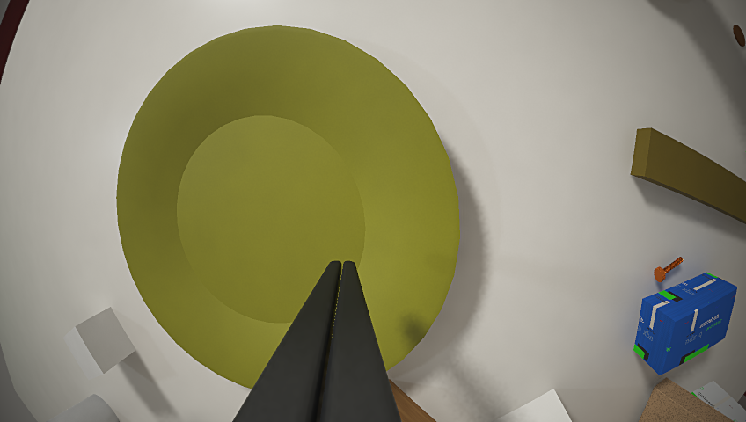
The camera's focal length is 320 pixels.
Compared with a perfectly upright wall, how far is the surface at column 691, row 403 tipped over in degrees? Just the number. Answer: 0
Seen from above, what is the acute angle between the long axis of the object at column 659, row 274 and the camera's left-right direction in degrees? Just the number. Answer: 23
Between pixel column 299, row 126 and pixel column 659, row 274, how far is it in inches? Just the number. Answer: 8.9
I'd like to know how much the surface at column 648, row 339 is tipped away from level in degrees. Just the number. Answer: 90
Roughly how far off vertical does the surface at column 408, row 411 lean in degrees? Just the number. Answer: 0
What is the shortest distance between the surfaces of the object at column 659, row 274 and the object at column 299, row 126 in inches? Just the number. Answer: 5.4
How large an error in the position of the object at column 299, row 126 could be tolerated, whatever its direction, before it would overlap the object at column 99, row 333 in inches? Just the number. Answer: 3.0
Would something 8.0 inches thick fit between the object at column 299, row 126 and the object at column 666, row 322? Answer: no
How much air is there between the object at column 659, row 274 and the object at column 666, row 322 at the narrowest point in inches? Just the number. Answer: 0.4
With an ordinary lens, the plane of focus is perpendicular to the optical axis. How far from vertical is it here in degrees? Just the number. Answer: 79
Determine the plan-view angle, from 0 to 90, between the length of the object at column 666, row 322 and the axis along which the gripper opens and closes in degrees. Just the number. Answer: 10
